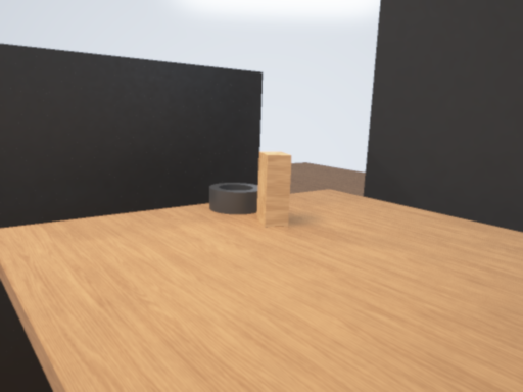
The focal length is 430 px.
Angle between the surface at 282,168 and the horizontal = 90 degrees
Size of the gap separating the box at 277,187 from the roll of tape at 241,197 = 38 mm
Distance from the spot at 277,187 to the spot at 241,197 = 114 mm
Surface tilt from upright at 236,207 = 0 degrees
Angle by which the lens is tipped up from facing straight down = 79 degrees
